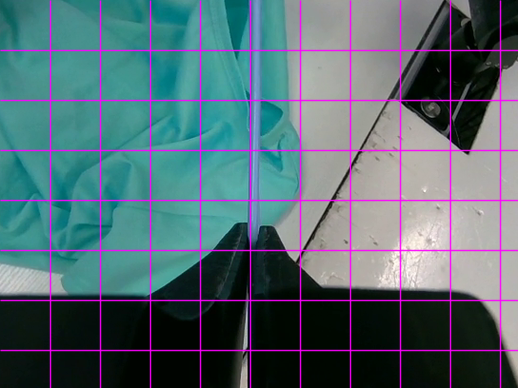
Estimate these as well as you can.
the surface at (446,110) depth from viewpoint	47.8 cm
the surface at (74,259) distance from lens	30.4 cm
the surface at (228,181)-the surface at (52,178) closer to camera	the surface at (52,178)
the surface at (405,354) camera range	3.1 cm
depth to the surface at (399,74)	47.2 cm
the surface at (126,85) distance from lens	33.8 cm
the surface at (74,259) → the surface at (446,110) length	46.3 cm
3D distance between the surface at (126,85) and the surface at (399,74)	33.5 cm
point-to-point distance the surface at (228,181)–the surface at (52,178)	15.5 cm
